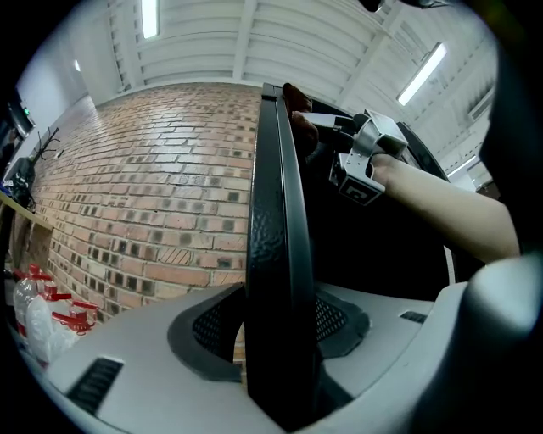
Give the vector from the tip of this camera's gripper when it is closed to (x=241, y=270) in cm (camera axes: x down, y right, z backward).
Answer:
(12.1, -10.4, -27.0)

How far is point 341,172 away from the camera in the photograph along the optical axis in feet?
0.488

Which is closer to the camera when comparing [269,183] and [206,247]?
[269,183]

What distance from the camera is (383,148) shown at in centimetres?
13.9

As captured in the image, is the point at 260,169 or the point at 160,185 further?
the point at 160,185

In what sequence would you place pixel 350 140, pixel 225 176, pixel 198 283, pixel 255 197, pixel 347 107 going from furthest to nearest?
pixel 347 107 → pixel 225 176 → pixel 198 283 → pixel 350 140 → pixel 255 197

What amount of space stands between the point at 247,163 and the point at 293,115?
435 mm

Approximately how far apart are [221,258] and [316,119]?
0.420 m

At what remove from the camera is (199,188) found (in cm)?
44.8

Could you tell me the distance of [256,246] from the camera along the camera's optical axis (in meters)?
0.081

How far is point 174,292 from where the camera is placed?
30.5 cm

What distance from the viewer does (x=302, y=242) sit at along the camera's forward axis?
8.4 centimetres

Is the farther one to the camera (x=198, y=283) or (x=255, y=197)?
(x=198, y=283)

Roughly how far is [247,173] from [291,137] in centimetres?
43.5

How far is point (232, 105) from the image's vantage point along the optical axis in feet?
2.402

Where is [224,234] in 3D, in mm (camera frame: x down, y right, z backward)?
(62, -158, -411)

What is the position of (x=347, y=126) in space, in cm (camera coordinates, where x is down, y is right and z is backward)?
(-13.1, 11.1, -15.0)

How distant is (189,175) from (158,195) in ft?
0.482

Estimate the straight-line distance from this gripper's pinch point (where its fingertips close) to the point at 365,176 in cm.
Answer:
14.9

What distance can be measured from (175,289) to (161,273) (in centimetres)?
6.9

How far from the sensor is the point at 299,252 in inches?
3.19

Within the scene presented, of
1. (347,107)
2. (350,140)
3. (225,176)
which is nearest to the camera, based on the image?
(350,140)

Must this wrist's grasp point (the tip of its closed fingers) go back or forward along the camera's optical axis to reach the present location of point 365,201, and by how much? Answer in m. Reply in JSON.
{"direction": "forward", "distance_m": 0.048}

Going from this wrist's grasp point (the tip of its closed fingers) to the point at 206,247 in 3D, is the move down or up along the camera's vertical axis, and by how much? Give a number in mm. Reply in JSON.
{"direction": "down", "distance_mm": 50}

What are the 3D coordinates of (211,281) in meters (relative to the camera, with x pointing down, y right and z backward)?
(0.204, -0.184, -0.347)

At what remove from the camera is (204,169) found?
48.5cm

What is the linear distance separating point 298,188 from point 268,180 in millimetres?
24
